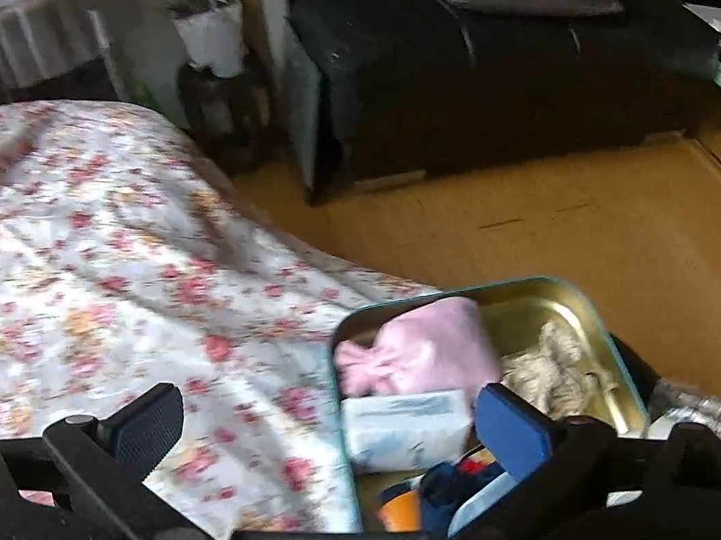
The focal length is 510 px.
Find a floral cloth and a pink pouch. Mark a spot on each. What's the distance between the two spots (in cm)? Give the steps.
Floral cloth: pixel (52, 262), depth ~ 42.7 cm
Pink pouch: pixel (436, 345), depth ~ 30.7 cm
Offset in the image plane ~ 32.9 cm
Depth offset = 42.7 - 30.7 = 12.0 cm
Straight-line distance = sqrt(offset in the image plane**2 + depth offset**2) = sqrt(32.9**2 + 12.0**2) = 35.0 cm
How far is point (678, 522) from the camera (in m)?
0.053
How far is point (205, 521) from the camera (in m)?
0.275
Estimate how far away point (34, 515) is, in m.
0.056
